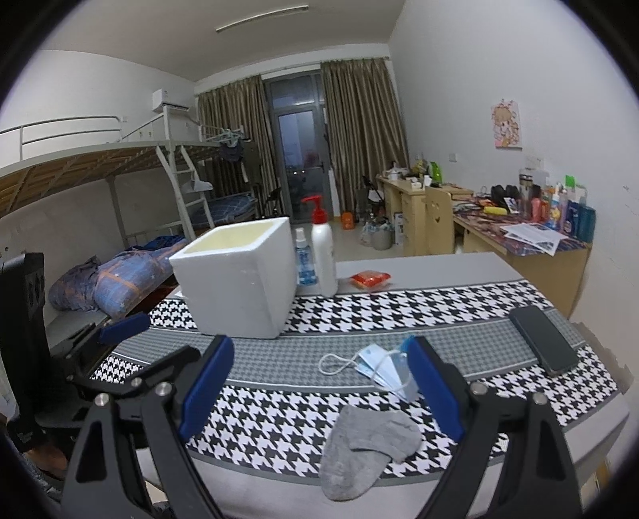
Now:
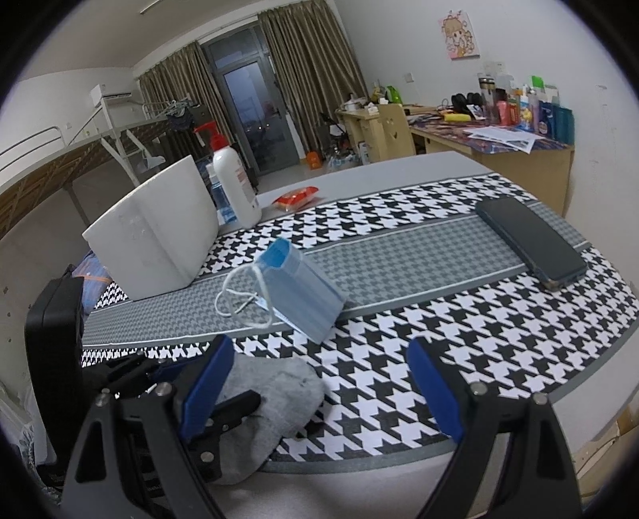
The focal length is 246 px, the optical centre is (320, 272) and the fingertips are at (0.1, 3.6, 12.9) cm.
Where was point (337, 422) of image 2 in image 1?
[424, 451]
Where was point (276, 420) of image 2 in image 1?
[391, 452]
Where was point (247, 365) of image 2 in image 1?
[361, 415]
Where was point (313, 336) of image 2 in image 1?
[404, 398]
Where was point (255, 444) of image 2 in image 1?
[369, 468]
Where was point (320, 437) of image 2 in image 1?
[413, 461]
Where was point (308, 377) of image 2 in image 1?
[411, 425]
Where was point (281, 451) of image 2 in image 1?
[387, 472]
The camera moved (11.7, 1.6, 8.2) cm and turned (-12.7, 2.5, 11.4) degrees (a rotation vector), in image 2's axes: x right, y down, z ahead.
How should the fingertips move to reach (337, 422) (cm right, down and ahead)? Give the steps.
Match in image 1: (424, 451)
Lens distortion: too large to triangulate
Depth ~ 14.0 cm
Right of the camera ~ 1.2 cm
Down from the camera ~ 10.0 cm
From the fingertips = (right, down, depth) - fingertips = (1.2, 10.0, 14.0) - (0.1, 3.6, 12.9) = (1.1, 6.4, 1.1) cm
Between the fingers? no
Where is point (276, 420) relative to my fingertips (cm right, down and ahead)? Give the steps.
Match in image 1: (391, 452)
Lens distortion: too large to triangulate
Depth ~ 14.0 cm
Right of the camera ~ -2.9 cm
Down from the camera ~ 9.9 cm
From the fingertips = (right, down, depth) - fingertips = (-2.9, 9.9, 14.0) - (0.1, 3.6, 12.9) = (-3.0, 6.3, 1.1) cm
Between the fingers? no
